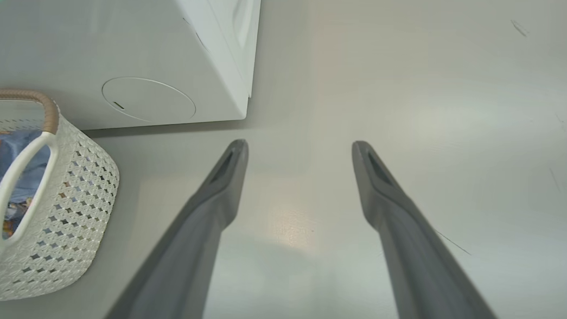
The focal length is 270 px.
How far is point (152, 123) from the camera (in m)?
0.400
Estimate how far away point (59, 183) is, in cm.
28.2
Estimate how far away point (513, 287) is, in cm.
26.8
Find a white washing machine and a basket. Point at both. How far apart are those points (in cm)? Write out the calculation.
White washing machine: at (100, 16), depth ~ 23.1 cm
Basket: at (30, 263), depth ~ 25.4 cm
Gap across the image ~ 24.9 cm
Depth gap = 25.4 - 23.1 = 2.3 cm
Distance = sqrt(gap across the image**2 + depth gap**2) = sqrt(24.9**2 + 2.3**2) = 25.0 cm
